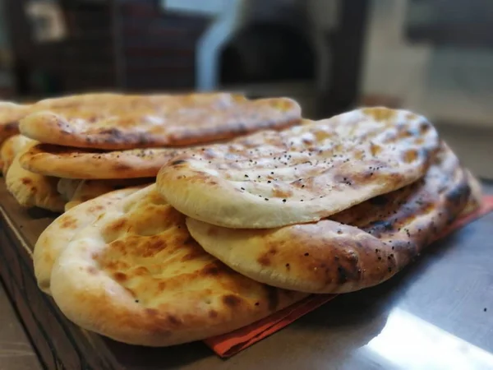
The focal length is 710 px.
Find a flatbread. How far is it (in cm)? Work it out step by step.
Pixel: (347, 237)
Edges: (231, 266), (465, 205)
Size in pixels = √((465 - 231)² + (266 - 205)²) = 242 px
True size ≈ 21.4 cm
Depth = focal length × true size / size in pixels = 710 × 21.4 / 242 = 62.8 cm
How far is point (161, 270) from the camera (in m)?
0.624
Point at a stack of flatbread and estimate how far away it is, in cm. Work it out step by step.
Pixel: (254, 226)
Edges: (43, 289), (461, 167)
Size in pixels = √((461 - 43)² + (289 - 167)²) = 435 px
True size ≈ 39.0 cm
Depth = focal length × true size / size in pixels = 710 × 39.0 / 435 = 63.7 cm
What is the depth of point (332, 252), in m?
0.610
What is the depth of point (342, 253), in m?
0.613
